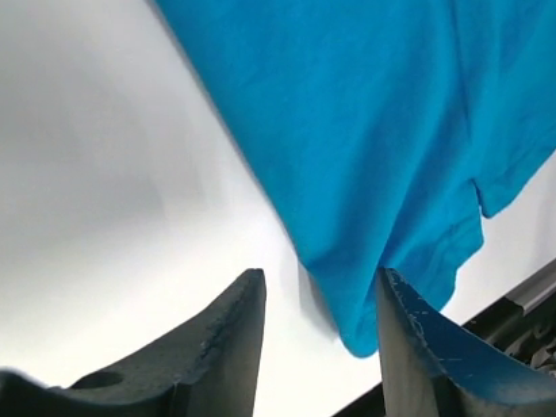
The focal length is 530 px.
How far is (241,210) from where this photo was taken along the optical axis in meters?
0.182

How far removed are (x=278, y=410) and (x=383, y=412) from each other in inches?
3.68

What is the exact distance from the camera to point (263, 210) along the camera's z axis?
0.188 metres

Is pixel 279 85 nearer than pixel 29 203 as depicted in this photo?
No

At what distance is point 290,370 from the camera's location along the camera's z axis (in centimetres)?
23.9

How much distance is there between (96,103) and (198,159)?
35 mm

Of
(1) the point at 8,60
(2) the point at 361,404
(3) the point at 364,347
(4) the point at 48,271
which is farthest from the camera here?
(2) the point at 361,404

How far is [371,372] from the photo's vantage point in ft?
0.932

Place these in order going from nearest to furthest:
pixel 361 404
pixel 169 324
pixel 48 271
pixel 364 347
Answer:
pixel 48 271 < pixel 169 324 < pixel 364 347 < pixel 361 404

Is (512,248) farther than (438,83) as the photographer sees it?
Yes

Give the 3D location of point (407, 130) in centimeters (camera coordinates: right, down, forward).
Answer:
(5.3, -3.2, 21.0)

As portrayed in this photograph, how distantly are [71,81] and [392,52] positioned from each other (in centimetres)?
11.1

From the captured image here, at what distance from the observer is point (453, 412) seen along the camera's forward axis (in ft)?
0.194

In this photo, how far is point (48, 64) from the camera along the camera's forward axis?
0.423 feet

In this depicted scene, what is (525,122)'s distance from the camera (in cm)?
26.4

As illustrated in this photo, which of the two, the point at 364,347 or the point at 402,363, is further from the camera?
the point at 364,347

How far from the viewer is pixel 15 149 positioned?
13.3 centimetres

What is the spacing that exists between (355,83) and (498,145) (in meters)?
0.112

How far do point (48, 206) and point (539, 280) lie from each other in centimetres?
34.7

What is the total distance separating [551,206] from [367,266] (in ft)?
0.593

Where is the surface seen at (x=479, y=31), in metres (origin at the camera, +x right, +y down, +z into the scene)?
(0.083, -0.073, 0.210)

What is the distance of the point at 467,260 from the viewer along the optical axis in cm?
29.6

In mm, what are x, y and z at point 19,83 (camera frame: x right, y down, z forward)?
(-60, -29, 127)
